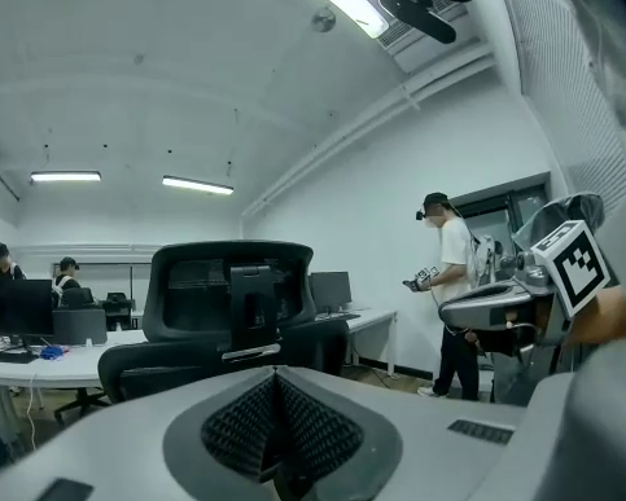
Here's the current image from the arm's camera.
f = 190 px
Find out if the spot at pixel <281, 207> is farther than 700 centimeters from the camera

No

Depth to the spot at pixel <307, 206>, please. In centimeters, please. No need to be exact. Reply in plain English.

The camera sees the spot at pixel <307, 206> at a depth of 327 centimeters.

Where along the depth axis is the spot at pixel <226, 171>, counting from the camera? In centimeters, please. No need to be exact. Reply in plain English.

From the lens, the spot at pixel <226, 171> is about 353 centimeters away.

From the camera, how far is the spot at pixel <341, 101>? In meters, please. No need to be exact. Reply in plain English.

Along the camera's viewing axis, the spot at pixel <341, 101> is 2.40 meters out.

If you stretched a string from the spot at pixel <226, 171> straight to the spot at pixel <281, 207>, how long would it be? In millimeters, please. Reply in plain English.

Between the spot at pixel <226, 171> and the spot at pixel <281, 207>, the distance is 1345 millimeters.

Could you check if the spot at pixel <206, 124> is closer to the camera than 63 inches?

No

